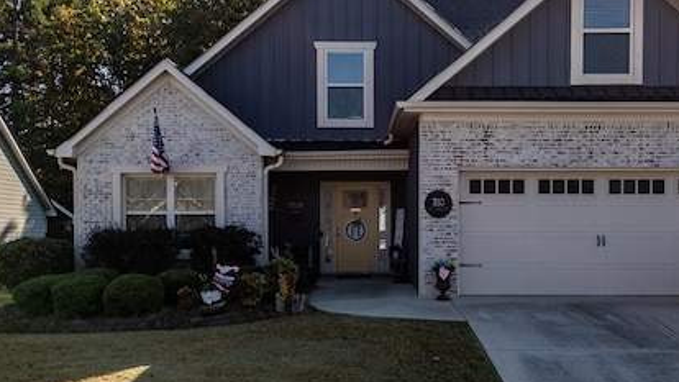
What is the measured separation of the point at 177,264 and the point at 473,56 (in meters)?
6.50

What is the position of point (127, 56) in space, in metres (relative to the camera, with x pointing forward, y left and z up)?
(26.10, 8.45, 5.40)

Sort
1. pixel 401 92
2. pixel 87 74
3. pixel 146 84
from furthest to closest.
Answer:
pixel 87 74, pixel 401 92, pixel 146 84

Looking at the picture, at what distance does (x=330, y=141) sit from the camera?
14.0 meters

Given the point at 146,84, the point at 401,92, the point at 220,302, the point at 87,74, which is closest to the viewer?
the point at 220,302

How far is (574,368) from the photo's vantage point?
672cm

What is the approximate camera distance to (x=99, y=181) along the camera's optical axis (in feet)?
40.6

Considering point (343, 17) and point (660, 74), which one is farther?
point (343, 17)

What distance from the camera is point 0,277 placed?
1213 centimetres

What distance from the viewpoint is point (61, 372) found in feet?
23.9

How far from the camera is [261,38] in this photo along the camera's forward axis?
572 inches

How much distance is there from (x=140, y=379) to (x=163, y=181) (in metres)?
6.21

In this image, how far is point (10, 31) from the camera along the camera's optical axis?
1294 inches

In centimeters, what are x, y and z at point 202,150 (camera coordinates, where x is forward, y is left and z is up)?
(1215, 254, 78)

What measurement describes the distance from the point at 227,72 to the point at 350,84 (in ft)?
9.23

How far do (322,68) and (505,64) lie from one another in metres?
4.91

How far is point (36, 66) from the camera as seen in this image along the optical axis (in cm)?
3162

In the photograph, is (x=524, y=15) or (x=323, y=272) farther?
(x=323, y=272)

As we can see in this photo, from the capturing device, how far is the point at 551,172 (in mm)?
10587

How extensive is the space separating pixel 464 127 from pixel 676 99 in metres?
3.48

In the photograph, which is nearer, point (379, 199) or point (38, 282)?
point (38, 282)

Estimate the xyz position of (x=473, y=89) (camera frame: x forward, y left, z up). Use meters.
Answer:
(10.64, -2.26, 1.72)

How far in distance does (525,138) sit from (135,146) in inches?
280
